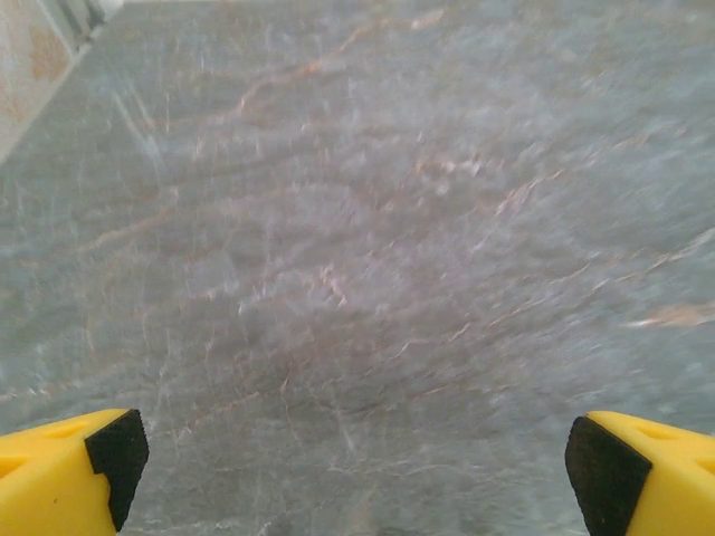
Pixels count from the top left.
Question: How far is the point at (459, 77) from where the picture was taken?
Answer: Approx. 30.3 cm

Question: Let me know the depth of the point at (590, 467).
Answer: Approx. 8.6 cm

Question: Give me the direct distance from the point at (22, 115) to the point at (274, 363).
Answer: Approx. 31.4 cm

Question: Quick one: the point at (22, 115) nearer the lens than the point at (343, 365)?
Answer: No

